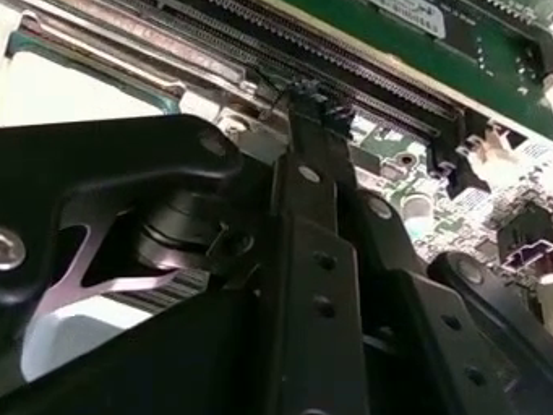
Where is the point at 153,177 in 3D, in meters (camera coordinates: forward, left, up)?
(0.099, 0.019, 0.005)

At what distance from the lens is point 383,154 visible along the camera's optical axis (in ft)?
0.55

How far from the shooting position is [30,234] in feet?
0.25

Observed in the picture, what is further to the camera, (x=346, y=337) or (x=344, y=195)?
(x=344, y=195)

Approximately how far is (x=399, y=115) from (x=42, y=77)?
84 millimetres

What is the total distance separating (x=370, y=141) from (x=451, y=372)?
89 millimetres

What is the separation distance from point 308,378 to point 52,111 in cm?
11.3

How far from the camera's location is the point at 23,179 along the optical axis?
0.272 ft

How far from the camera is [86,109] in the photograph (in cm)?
15.5

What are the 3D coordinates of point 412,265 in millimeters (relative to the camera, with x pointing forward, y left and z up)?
(112, -23, -10)

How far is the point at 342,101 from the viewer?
0.15 m

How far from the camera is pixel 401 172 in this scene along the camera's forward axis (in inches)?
6.72

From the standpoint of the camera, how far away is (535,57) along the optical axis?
0.419ft

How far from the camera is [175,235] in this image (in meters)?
0.11

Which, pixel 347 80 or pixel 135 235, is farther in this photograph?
pixel 347 80

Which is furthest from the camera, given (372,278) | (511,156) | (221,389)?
(511,156)

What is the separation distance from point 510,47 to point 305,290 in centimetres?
7.2

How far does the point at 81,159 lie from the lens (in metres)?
0.09

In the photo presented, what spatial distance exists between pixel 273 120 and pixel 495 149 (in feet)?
0.16

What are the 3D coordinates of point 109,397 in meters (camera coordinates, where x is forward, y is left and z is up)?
(0.066, 0.017, -0.019)

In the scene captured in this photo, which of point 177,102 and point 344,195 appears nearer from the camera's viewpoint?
point 344,195

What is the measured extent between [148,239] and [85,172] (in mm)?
22

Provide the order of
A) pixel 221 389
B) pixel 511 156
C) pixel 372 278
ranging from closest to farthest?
pixel 221 389 < pixel 372 278 < pixel 511 156
